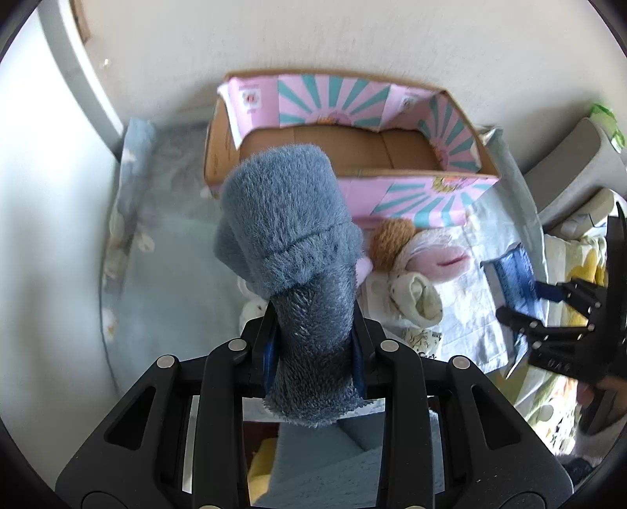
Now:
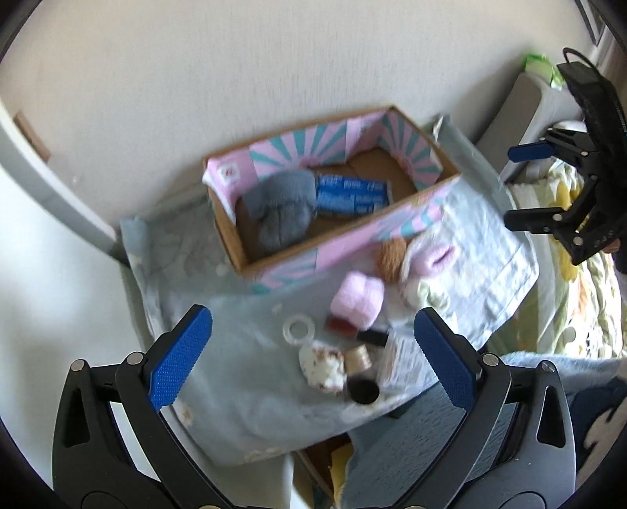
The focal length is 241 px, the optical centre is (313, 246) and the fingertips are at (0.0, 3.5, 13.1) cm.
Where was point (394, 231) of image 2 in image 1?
[406, 215]
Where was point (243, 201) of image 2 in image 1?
[257, 134]
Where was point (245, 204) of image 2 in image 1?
[257, 139]
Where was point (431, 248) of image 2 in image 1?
[443, 247]
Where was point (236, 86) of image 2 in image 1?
[283, 11]
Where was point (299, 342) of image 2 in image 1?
[249, 293]
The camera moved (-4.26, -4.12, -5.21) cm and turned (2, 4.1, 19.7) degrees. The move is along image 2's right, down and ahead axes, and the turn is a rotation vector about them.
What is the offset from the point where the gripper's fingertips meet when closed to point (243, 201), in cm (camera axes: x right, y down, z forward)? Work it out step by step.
Same point in image 1: (257, 134)
Lens distortion: too large to triangulate
Estimated depth ≈ 33.6 cm
Right of the camera ≈ -10.1 cm
Down from the camera ≈ -6.5 cm
Offset = (right, down, depth) - fingertips = (-10.1, -6.5, 33.6) - (0.0, 3.5, 13.1) = (-10.1, -10.0, 20.5) cm
Between the fingers? no
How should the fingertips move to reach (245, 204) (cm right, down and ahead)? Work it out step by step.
Same point in image 1: (257, 139)
Lens distortion: too large to triangulate
Estimated depth ≈ 33.4 cm
Right of the camera ≈ -9.8 cm
Down from the camera ≈ -5.9 cm
Offset = (right, down, depth) - fingertips = (-9.8, -5.9, 33.4) - (0.0, 3.5, 13.1) = (-9.8, -9.4, 20.3) cm
Between the fingers? no
